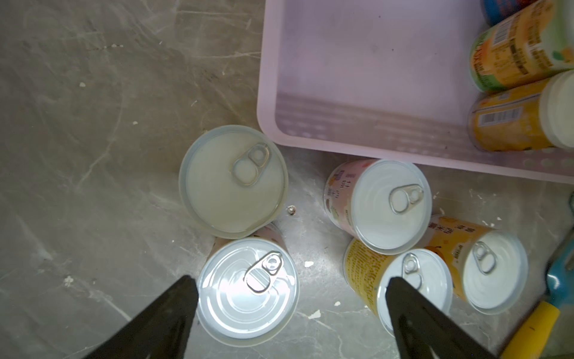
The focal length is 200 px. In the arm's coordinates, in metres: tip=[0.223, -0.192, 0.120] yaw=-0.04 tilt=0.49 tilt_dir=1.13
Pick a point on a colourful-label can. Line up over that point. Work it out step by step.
Colourful-label can: pixel (521, 51)
Going straight down, the gripper lands at: (273, 244)
Error right in the picture ≈ 0.254 m
Error up in the picture ≈ 0.161 m
Picture right, in the arm's axes = (cos(yaw), sin(yaw)) = (cos(-0.04), sin(-0.04)) = (0.999, -0.040)
Picture up, in the arm's axes = (-sin(yaw), cos(yaw)) = (0.040, 0.999)
Move = error right × picture right + error up × picture up = 0.254 × (0.999, -0.040) + 0.161 × (0.040, 0.999) = (0.260, 0.151) m
Target = tip + move = (0.223, -0.192) + (0.260, 0.151) = (0.483, -0.041) m
Distance to move = √(0.260² + 0.151²) = 0.301 m
Lined up before moving (within 0.02 m)? 0.301 ≥ 0.02, so no
